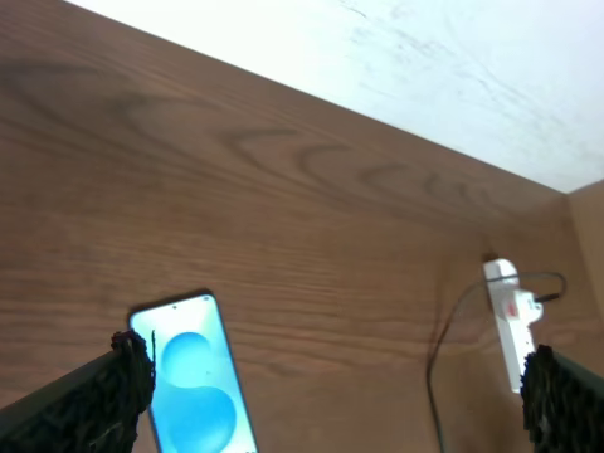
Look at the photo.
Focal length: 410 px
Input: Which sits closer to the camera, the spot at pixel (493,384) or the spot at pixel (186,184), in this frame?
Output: the spot at pixel (186,184)
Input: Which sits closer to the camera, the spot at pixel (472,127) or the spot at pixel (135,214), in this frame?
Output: the spot at pixel (135,214)
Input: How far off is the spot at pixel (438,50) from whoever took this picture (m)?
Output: 0.489 metres
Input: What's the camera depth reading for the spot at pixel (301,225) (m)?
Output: 0.473 metres
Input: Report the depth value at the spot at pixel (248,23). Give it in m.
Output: 0.439 metres
